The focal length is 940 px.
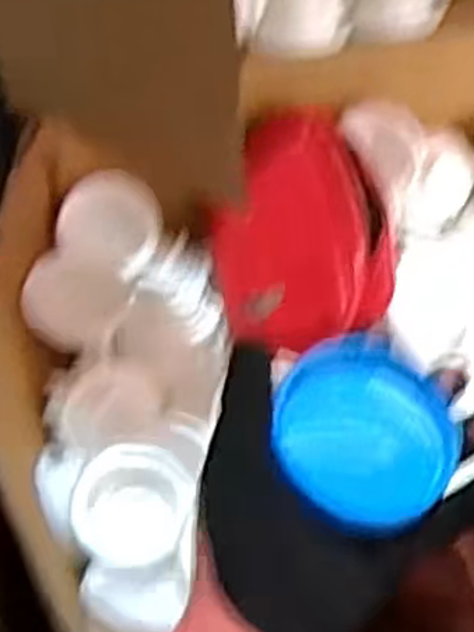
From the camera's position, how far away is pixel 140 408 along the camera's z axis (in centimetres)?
62.1

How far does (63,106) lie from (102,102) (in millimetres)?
27

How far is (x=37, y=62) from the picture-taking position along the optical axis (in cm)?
64.5

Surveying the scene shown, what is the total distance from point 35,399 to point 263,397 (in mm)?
287

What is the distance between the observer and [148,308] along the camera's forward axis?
0.655m

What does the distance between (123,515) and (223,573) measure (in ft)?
0.739

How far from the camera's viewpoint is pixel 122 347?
0.664 m

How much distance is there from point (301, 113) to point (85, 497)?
31.4 centimetres

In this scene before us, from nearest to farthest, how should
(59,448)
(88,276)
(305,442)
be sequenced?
(305,442) → (59,448) → (88,276)

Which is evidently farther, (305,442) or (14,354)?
(14,354)

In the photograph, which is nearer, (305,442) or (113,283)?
(305,442)

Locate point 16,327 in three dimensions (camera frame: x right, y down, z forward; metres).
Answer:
(-0.148, 0.008, 0.635)

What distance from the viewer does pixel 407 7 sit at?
724mm

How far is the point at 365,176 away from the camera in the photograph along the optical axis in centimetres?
65.6

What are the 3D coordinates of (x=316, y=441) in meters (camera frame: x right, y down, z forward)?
(0.033, 0.053, 0.391)

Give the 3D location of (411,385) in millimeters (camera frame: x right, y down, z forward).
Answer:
(78, 31, 416)

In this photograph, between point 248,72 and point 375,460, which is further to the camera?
point 248,72

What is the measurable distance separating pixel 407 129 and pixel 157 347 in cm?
25.3

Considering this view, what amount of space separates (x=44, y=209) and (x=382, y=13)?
29.3 centimetres

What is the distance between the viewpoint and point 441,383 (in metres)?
0.417

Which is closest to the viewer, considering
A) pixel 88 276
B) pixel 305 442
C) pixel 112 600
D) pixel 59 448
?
pixel 305 442

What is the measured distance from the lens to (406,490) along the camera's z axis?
15.24 inches

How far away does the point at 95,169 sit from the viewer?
27.91 inches
